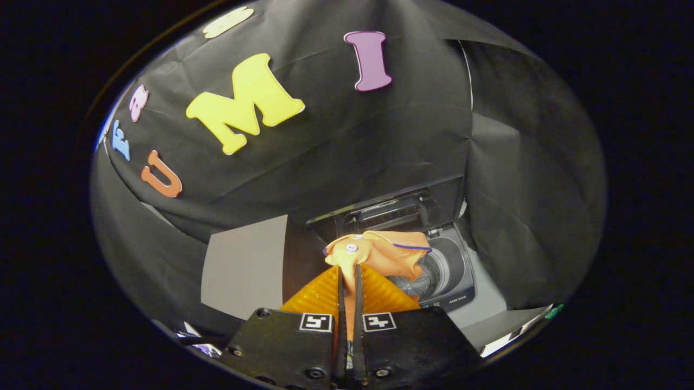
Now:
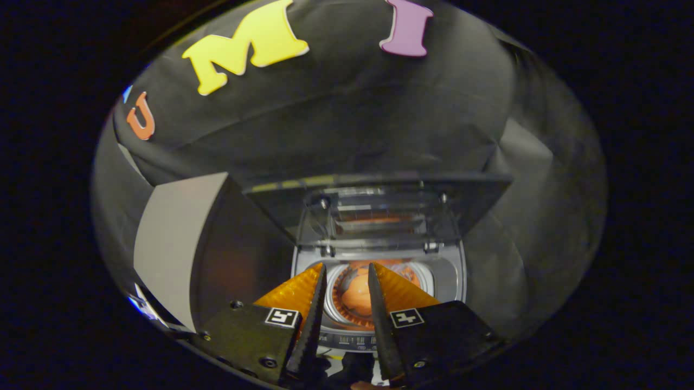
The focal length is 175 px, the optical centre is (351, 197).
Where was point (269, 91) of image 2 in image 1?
[284, 144]
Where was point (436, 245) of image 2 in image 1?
[436, 230]
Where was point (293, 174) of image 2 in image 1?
[319, 206]
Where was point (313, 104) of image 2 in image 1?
[321, 147]
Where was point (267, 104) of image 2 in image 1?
[285, 155]
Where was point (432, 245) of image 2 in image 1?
[434, 231]
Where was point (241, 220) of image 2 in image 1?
[306, 242]
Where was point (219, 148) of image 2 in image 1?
[251, 195]
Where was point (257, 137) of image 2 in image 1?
[283, 180]
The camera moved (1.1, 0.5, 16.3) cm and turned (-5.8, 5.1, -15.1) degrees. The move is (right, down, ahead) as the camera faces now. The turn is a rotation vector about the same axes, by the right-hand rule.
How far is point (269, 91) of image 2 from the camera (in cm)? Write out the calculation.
Same point in image 1: (284, 144)
Lens distortion: too large to triangulate
Depth by eye: about 35.3 cm
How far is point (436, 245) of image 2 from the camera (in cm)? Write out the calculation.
Same point in image 1: (436, 230)
Lens distortion: too large to triangulate
Depth by eye: about 30.1 cm
